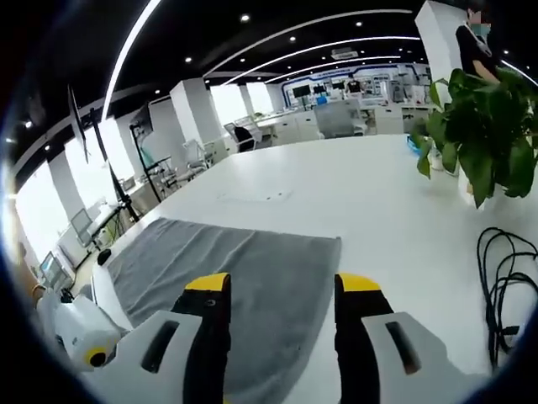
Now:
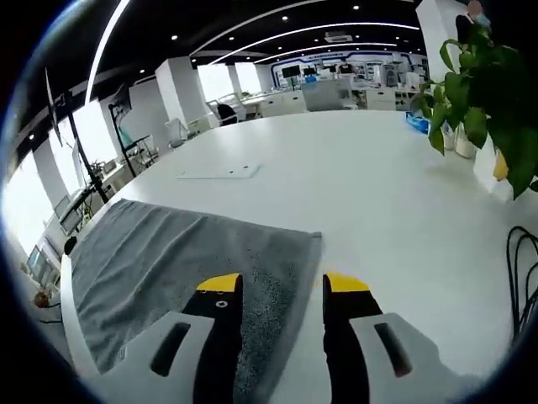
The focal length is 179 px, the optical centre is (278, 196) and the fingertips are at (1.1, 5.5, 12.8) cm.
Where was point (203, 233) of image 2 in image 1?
[258, 245]
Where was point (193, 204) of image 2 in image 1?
[240, 223]
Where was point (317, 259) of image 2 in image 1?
[338, 262]
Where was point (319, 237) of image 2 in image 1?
[339, 242]
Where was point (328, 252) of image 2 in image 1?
[345, 254]
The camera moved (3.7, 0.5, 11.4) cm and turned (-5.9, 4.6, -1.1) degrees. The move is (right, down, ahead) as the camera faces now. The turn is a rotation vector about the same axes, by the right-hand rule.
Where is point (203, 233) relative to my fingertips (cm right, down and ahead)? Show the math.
In image 1: (258, 245)
Lens distortion: too large to triangulate
Depth by eye ~ 23.0 cm
Right of the camera ~ -10.4 cm
Down from the camera ~ 5.1 cm
Offset = (right, down, depth) - fingertips = (-10.4, 5.1, 23.0) - (1.1, 5.5, 12.8) = (-11.5, -0.4, 10.2) cm
Between the fingers? no
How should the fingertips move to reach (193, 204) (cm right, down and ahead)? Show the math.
In image 1: (240, 223)
Lens distortion: too large to triangulate
Depth by eye ~ 30.5 cm
Right of the camera ~ -15.7 cm
Down from the camera ~ 1.5 cm
Offset = (right, down, depth) - fingertips = (-15.7, 1.5, 30.5) - (1.1, 5.5, 12.8) = (-16.8, -4.0, 17.7) cm
Between the fingers? no
